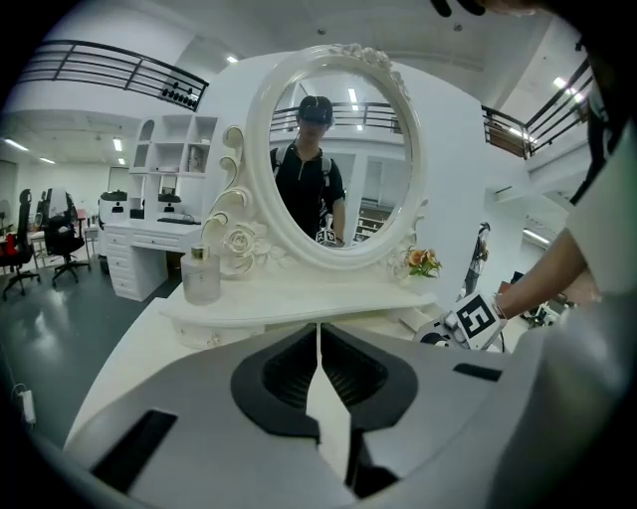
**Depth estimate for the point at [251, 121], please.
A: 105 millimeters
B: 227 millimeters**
B

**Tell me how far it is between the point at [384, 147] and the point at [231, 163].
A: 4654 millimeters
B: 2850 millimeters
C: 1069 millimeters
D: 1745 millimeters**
B

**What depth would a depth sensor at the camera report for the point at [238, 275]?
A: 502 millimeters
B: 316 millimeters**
B

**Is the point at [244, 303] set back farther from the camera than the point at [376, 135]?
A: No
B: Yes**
A

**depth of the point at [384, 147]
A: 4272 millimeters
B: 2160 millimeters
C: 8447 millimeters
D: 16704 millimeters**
B

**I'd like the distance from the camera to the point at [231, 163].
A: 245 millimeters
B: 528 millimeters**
A

